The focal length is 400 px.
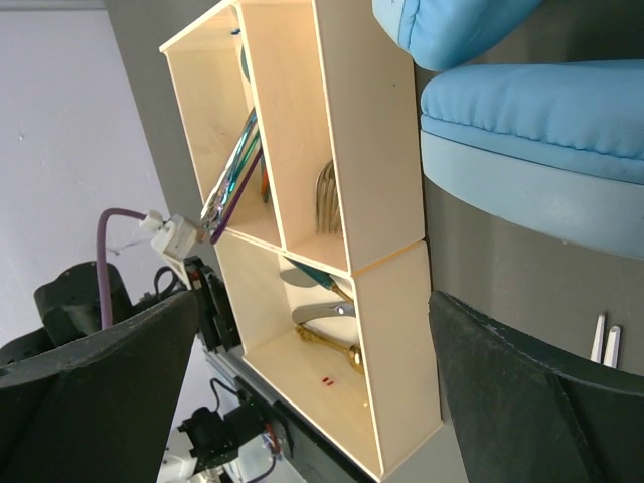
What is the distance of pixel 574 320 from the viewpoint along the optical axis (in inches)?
8.19

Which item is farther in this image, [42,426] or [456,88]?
[456,88]

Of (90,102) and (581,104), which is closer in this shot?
(581,104)

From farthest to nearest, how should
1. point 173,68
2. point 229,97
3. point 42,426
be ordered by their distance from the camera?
point 229,97, point 173,68, point 42,426

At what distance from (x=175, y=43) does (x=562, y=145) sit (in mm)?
321

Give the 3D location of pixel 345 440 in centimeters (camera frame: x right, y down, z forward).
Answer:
(1.9, 15.9, 31.9)

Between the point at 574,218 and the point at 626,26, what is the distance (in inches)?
4.17

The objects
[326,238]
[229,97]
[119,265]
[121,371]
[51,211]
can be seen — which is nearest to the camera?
[121,371]

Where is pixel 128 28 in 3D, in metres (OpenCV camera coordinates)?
(-0.313, -0.350, 0.631)

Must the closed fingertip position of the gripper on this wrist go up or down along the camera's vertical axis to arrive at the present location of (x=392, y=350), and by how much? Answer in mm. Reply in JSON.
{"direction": "down", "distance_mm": 52}

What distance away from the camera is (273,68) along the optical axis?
0.257m

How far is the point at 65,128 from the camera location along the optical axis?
74.5 centimetres

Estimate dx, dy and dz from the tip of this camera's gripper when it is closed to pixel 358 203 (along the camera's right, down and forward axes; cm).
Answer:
(2.5, -4.4, 7.6)

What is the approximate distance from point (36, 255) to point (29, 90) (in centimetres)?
30.4

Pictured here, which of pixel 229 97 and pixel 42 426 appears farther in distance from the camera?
pixel 229 97

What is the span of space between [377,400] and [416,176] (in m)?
0.152

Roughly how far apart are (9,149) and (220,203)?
588mm

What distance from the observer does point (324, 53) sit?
0.639ft

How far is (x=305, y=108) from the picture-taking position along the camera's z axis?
0.276m

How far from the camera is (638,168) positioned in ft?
0.290

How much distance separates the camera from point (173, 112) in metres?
0.591

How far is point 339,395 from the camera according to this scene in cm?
36.6

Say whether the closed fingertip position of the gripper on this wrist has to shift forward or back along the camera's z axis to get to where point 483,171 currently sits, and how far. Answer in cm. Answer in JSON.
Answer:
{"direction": "back", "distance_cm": 2.3}

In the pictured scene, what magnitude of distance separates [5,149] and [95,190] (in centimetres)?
15.5

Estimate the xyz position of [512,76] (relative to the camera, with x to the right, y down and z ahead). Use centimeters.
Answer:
(5.5, -4.8, 11.2)

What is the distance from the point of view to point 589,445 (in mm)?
62

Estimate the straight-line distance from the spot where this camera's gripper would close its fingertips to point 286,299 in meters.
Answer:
0.328
